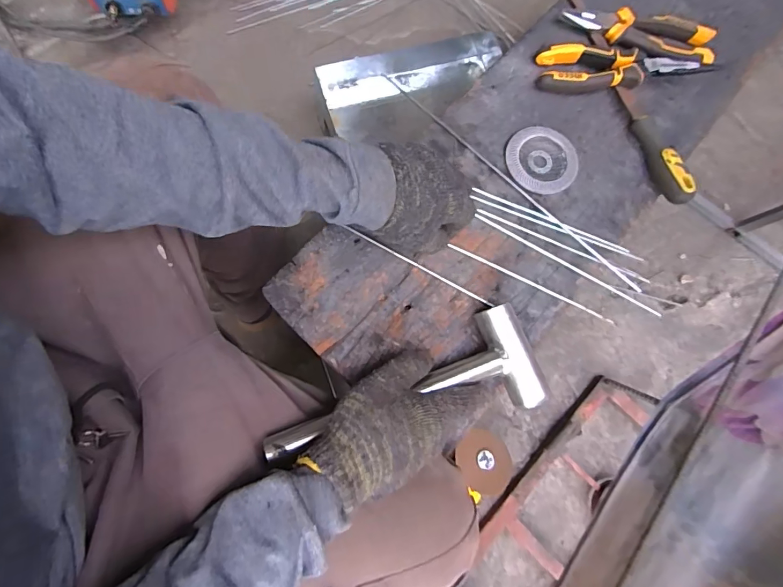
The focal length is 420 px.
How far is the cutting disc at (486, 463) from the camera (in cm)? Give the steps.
Endpoints: (483, 429), (484, 497)
True size ≈ 11.3 cm
Apparent size = sqrt((484 - 483)^2 + (497 - 429)^2) = 68 px
Depth = focal length * true size / apparent size = 420 * 11.3 / 68 = 69.8 cm
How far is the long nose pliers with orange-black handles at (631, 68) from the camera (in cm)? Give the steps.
Endpoints: (534, 63), (713, 64)
True size ≈ 21.2 cm
Apparent size = sqrt((713 - 534)^2 + (64 - 63)^2) = 179 px
Depth = focal length * true size / apparent size = 420 * 21.2 / 179 = 49.7 cm
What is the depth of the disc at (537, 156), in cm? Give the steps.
Endpoints: (504, 160), (579, 160)
True size ≈ 8.5 cm
Apparent size = 579 - 504 = 75 px
Depth = focal length * true size / apparent size = 420 * 8.5 / 75 = 47.6 cm
